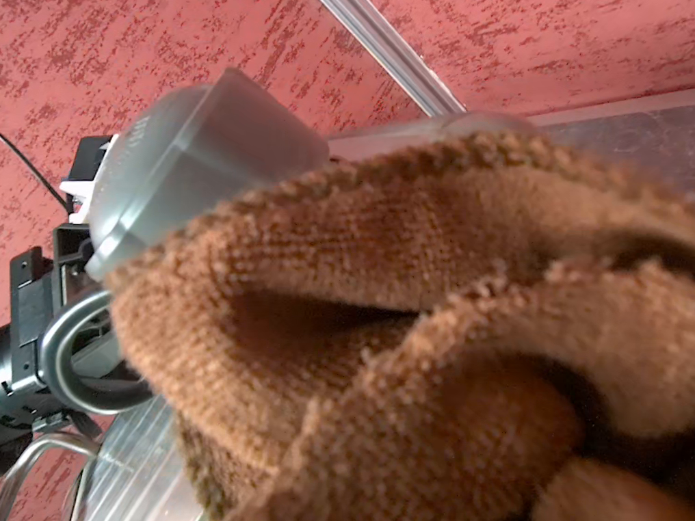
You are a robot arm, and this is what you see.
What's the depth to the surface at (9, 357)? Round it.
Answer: 25 centimeters
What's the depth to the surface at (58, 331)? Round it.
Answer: 20 centimeters
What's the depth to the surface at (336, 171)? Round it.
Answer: 6 centimeters
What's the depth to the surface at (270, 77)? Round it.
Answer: 62 centimeters
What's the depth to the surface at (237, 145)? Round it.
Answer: 12 centimeters
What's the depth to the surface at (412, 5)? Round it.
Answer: 58 centimeters
